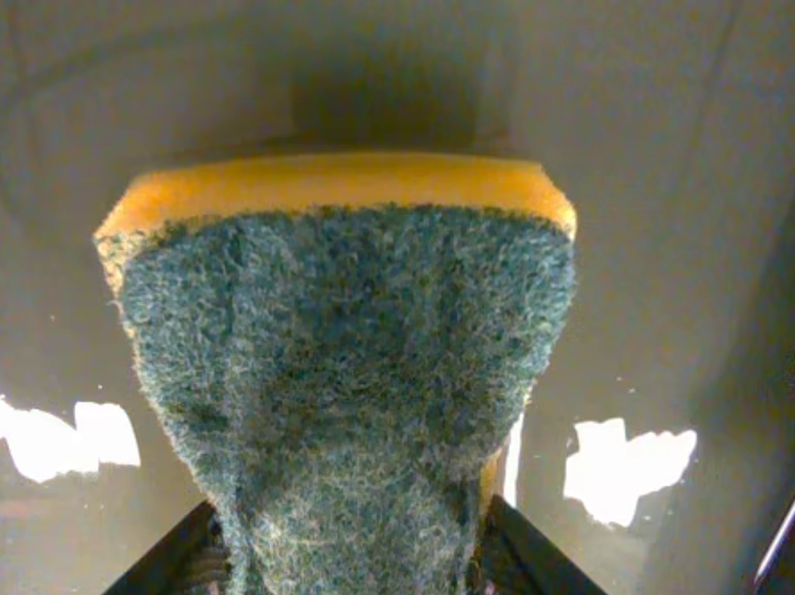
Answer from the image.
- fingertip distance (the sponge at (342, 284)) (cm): 4.9
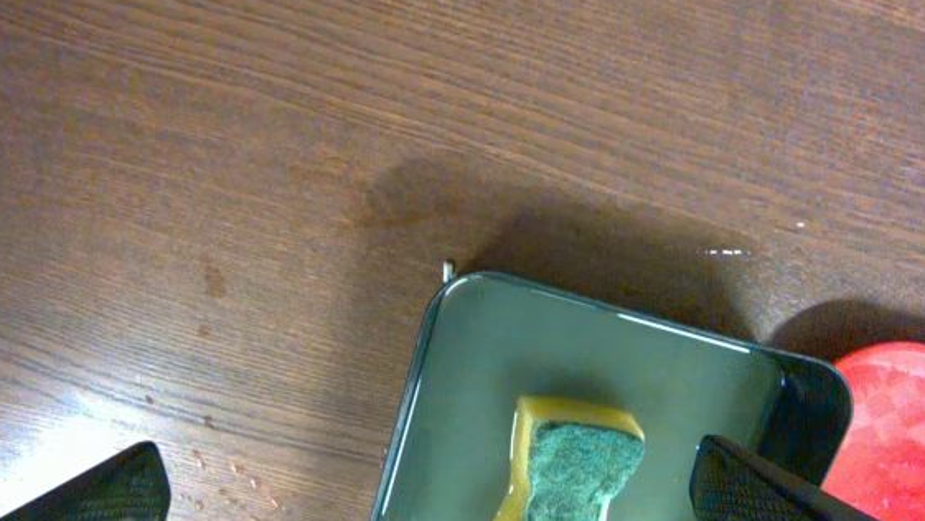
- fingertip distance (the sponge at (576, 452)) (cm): 16.7
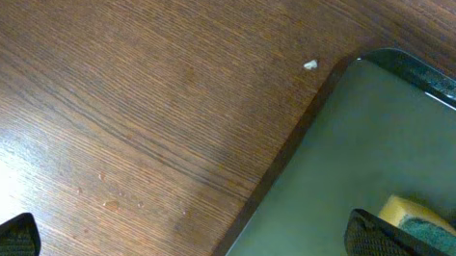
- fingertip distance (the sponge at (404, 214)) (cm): 21.0
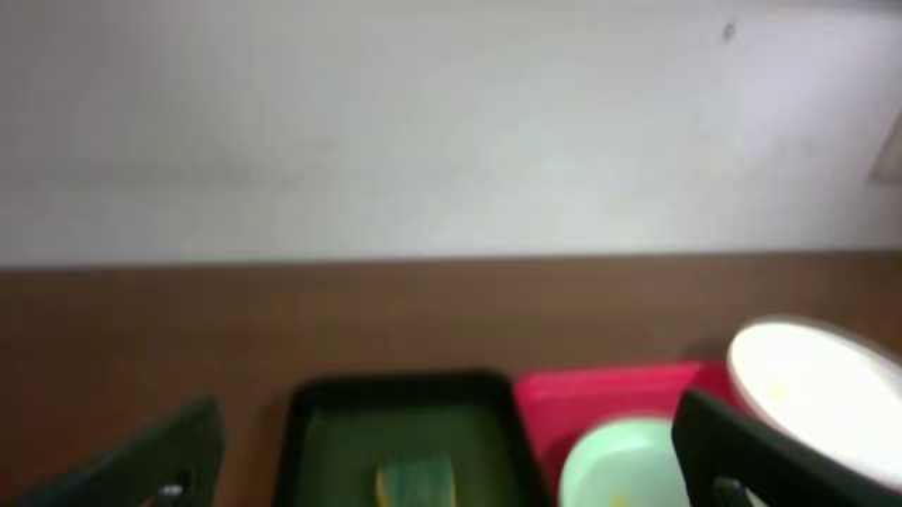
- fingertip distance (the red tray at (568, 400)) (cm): 37.9
